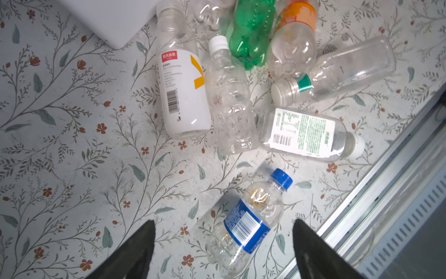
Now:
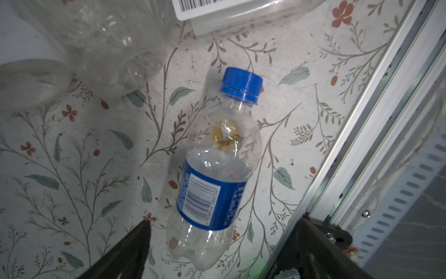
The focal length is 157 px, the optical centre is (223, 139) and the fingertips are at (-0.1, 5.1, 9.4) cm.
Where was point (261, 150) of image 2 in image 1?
[273, 216]
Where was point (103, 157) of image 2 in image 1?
[183, 176]
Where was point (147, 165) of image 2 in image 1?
[205, 193]
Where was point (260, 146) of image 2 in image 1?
[274, 214]
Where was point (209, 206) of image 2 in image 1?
[250, 233]
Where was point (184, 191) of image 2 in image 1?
[236, 219]
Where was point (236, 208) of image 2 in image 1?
[259, 244]
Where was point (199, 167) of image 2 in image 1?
[251, 209]
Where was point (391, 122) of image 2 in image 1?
[348, 235]
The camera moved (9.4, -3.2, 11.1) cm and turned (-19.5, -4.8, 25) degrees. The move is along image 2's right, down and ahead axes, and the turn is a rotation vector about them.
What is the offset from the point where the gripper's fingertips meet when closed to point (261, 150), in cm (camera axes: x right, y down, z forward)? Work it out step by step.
Same point in image 1: (273, 216)
Lens distortion: small
Corrected for the turn = (273, 216) rotated by (19.5, 4.8, -25) degrees = (299, 131)
Shift in x = 299 - 261 = 38 px
Pixels from centre = 299 - 223 = 76 px
Depth = (focal length * move right - pixels from centre * move ahead) / shift = (157 * 9.4 - 76 * 11.1) / 38 = (1475.8 - 843.6) / 38 = 632.2 / 38 = 16.6 cm
Right of the camera ~ 4.0 cm
Down from the camera ~ 1.0 cm
Offset = (right, down, depth) - fingertips = (4.0, 1.0, 16.6) - (-0.1, 5.1, 9.4) = (4.1, -4.1, 7.2) cm
Between the fingers? no
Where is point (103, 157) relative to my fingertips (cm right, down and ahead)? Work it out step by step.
Same point in image 1: (183, 176)
Lens distortion: small
Corrected for the turn = (183, 176) rotated by (19.5, 4.8, -25) degrees = (205, 133)
Shift in x = 205 - 103 = 102 px
Pixels from centre = 205 - 223 = -18 px
Depth = (focal length * move right - pixels from centre * move ahead) / shift = (157 * 9.4 - (-18) * 11.1) / 102 = (1475.8 - (-199.8)) / 102 = 1675.6 / 102 = 16.4 cm
Right of the camera ~ -12.5 cm
Down from the camera ~ 1.7 cm
Offset = (right, down, depth) - fingertips = (-12.5, 1.7, 16.4) - (-0.1, 5.1, 9.4) = (-12.4, -3.4, 7.0) cm
Between the fingers? no
